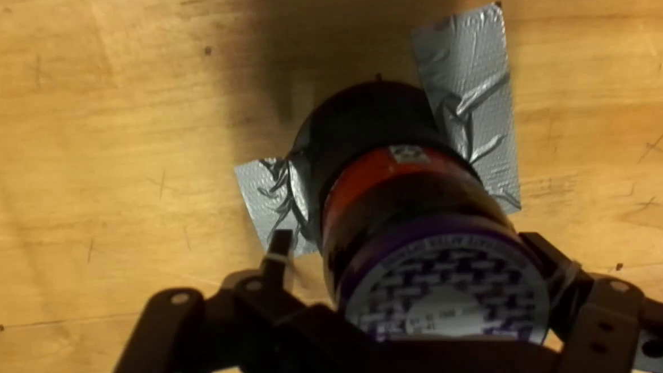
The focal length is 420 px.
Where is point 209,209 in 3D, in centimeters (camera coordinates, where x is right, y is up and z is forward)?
(-7.5, -1.4, 25.5)

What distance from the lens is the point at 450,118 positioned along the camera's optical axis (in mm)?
236

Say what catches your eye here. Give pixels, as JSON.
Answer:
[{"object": "thin pale strand", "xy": [277, 257]}]

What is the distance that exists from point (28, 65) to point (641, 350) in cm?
28.6

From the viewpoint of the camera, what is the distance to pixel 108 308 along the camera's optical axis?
0.281 metres

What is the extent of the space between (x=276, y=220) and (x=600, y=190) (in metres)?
0.203

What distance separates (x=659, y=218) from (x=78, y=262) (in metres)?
0.376

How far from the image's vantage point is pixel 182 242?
0.865ft

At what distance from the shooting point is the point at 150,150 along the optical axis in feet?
0.782

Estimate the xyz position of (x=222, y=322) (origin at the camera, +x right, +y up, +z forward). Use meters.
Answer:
(-0.029, -0.036, 0.110)

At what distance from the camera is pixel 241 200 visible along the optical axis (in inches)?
9.99

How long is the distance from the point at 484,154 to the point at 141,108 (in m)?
0.197

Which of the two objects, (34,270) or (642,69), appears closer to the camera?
(642,69)

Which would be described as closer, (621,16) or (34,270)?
(621,16)

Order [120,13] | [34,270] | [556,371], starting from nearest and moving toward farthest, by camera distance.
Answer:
[556,371] → [120,13] → [34,270]

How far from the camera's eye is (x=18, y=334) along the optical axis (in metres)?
0.287

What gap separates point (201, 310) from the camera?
0.106 m

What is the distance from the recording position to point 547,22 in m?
0.219
